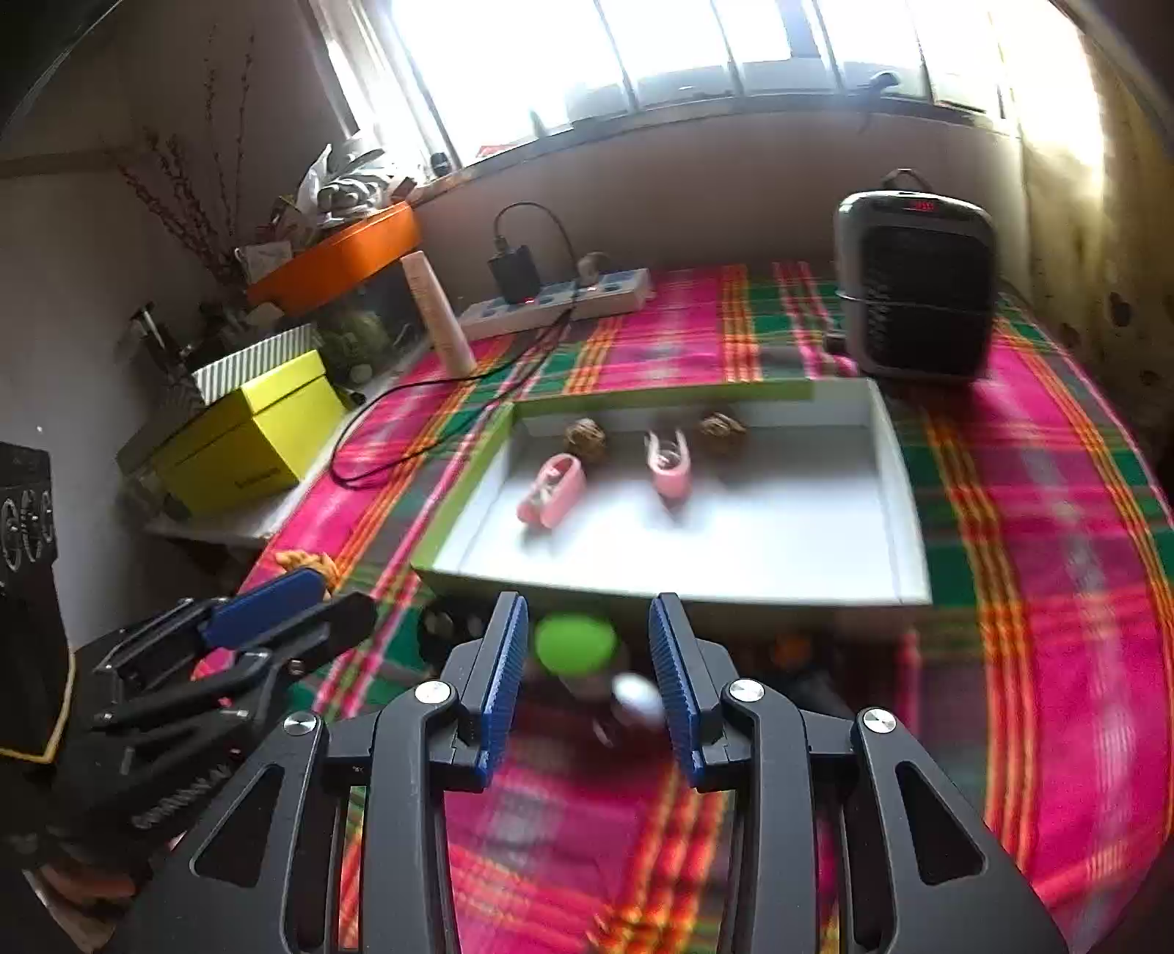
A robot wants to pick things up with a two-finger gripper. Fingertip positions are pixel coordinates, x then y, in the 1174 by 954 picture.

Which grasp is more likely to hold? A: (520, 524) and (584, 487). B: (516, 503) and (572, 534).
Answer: B

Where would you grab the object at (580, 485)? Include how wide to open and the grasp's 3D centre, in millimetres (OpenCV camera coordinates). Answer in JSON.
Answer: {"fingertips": [[540, 466], [610, 487]], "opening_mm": 58, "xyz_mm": [-7, -10, 280]}

